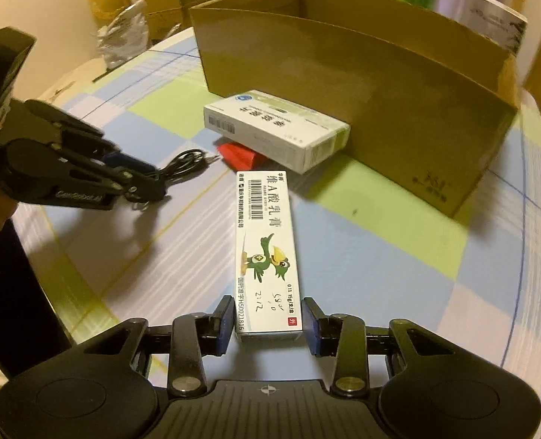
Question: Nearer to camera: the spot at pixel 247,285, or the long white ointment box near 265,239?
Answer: The spot at pixel 247,285

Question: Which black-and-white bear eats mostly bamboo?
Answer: The giant panda

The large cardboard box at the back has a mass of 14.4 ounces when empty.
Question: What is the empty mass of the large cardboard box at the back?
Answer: The large cardboard box has an empty mass of 14.4 ounces.

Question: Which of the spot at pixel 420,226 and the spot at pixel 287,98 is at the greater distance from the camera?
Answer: The spot at pixel 287,98

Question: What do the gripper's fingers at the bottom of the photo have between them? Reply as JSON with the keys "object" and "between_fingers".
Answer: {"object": "long white box with a cartoon bird on it", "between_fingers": true}

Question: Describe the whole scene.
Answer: Two black robot grippers are at work over a table with a checked cloth in pale blue, green and white. The nearer one has its fingers on either side of a slim printed carton, while the other reaches in from the left near a dark looped object. Another carton and a small red item lie beyond, in front of a large open cardboard box.

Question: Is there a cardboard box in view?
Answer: Yes, there is.

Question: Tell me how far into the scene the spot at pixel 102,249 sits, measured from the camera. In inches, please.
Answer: Approximately 8.4 inches

